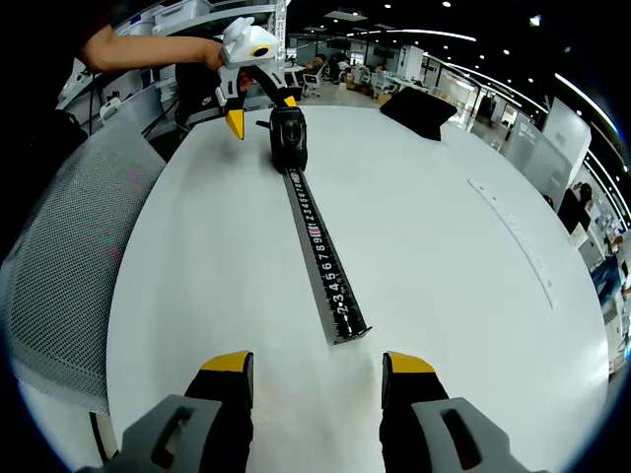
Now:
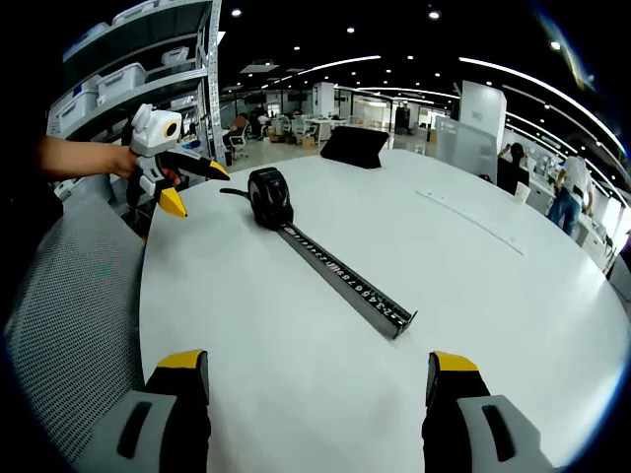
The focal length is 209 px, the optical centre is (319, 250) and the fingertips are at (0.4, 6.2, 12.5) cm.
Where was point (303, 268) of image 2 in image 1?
[287, 224]
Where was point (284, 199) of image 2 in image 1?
[298, 143]
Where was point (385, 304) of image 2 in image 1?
[345, 299]
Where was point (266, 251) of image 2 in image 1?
[263, 195]
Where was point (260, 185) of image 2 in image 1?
[276, 123]
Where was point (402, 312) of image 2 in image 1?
[358, 318]
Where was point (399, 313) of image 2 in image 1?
[353, 318]
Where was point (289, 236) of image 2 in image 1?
[290, 184]
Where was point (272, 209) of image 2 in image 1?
[283, 150]
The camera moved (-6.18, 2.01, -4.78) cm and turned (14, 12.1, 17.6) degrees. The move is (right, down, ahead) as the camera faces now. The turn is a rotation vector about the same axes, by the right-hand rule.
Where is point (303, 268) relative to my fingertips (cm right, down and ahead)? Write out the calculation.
In image 1: (287, 224)
Lens distortion: small
Corrected for the turn = (287, 224) rotated by (-14, -12.1, -17.6) degrees = (241, 293)
Disparity in x = 241 - 303 = -62 px
Pixels from centre = 241 - 319 = -78 px
Depth = (focal length * move right - pixels from centre * move ahead) / disparity = (209 * (-6.18) - (-78) * (-4.78)) / (-62) = (-1291.62 - 372.84) / (-62) = -1664.46 / (-62) = 26.8 cm
Right of the camera = (x - centre x) * depth / focal length = (303 - 319) * 26.8 / 209 = -2.1 cm
Down from the camera = (y - centre y) * depth / focal length = (268 - 250) * 26.8 / 209 = 2.3 cm
From the fingertips = (right, down, depth) - fingertips = (-2.1, 2.3, 26.8) - (0.4, 6.2, 12.5) = (-2.5, -3.9, 14.3) cm
Between the fingers? no
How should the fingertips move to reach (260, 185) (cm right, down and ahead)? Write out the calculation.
In image 1: (276, 123)
Lens distortion: too large to triangulate
Estimated depth ≈ 30.7 cm
Right of the camera ≈ -9.2 cm
Down from the camera ≈ -10.1 cm
From the fingertips = (right, down, depth) - fingertips = (-9.2, -10.1, 30.7) - (0.4, 6.2, 12.5) = (-9.6, -16.3, 18.2) cm
Between the fingers? no
